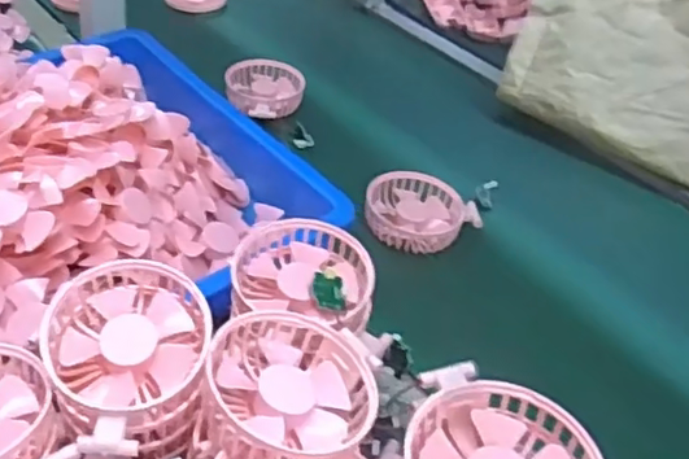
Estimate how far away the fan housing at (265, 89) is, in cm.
86.1
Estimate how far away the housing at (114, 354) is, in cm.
41.4
